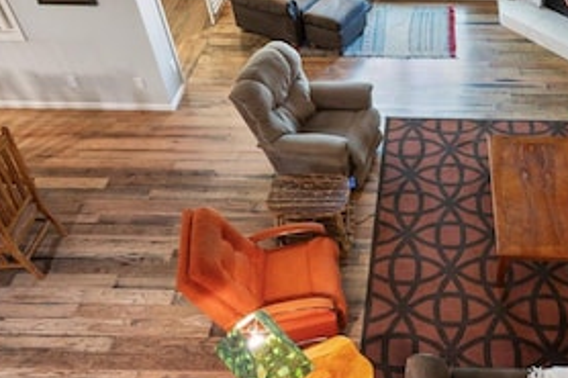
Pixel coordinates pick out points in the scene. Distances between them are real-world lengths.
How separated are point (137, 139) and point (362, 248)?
217 cm

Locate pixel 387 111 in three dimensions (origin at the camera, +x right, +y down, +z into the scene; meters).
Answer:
(0.92, -0.68, 4.99)

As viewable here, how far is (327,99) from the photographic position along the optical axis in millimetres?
4406

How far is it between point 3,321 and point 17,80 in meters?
2.25

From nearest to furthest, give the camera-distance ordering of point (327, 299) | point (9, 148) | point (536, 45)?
point (327, 299) < point (9, 148) < point (536, 45)

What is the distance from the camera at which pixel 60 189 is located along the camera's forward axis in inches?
190

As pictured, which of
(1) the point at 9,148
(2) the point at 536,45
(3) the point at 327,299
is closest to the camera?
(3) the point at 327,299

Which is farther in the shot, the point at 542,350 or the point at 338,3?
the point at 338,3

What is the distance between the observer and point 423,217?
4080 millimetres

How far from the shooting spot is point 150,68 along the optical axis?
5.07 m

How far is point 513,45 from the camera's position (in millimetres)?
5373

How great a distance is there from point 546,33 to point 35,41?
445 cm

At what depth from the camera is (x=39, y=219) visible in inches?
176

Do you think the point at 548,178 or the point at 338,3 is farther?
the point at 338,3

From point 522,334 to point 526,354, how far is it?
128 millimetres

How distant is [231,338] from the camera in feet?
8.57

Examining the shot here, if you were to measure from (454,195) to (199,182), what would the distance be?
1915mm

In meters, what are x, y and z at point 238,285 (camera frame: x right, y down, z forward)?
(-0.19, 0.47, 3.13)

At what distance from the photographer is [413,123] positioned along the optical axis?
479 cm

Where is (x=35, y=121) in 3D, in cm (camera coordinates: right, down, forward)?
(-197, -60, 545)

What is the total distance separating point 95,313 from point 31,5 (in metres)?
2.44

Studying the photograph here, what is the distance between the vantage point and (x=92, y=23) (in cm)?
487
